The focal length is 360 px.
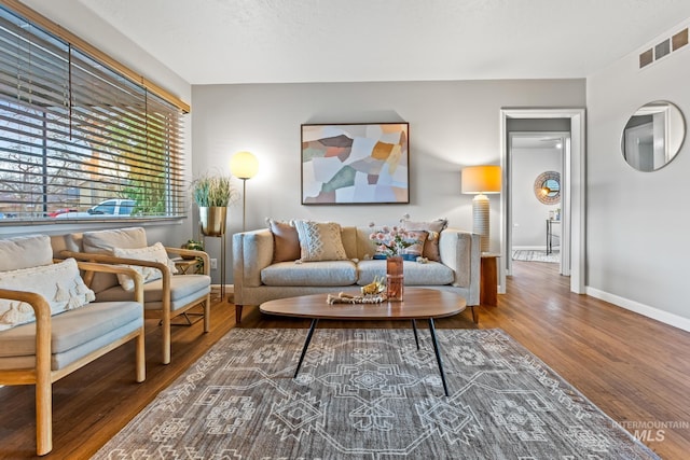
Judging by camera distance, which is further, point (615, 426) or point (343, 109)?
point (343, 109)

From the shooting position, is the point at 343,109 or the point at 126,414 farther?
the point at 343,109

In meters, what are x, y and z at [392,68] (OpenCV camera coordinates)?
(0.49, -1.66, 3.73)

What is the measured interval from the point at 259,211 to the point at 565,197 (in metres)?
4.61

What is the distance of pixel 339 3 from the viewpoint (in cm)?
258

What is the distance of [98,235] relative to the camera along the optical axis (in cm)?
241

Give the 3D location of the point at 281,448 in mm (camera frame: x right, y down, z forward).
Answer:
(-245, 851, 1411)

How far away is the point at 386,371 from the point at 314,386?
1.45ft

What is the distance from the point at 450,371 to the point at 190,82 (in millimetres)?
3962

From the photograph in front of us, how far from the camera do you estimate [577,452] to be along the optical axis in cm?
138

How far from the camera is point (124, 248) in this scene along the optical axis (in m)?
2.56

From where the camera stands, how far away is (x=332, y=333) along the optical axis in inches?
111

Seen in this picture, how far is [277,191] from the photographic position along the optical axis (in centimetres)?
418

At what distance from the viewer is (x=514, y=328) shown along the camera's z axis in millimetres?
2910

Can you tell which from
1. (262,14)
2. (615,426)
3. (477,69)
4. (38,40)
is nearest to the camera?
(615,426)

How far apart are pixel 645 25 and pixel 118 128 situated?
14.2 ft

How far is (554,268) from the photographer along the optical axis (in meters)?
5.94

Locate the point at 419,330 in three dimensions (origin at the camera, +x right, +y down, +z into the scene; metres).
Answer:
(0.59, 0.79, 2.85)

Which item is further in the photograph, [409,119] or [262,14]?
[409,119]

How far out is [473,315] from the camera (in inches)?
120

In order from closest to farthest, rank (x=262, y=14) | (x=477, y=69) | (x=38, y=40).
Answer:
(x=38, y=40)
(x=262, y=14)
(x=477, y=69)

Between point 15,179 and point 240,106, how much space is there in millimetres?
2498

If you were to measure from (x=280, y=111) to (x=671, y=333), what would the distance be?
411 cm
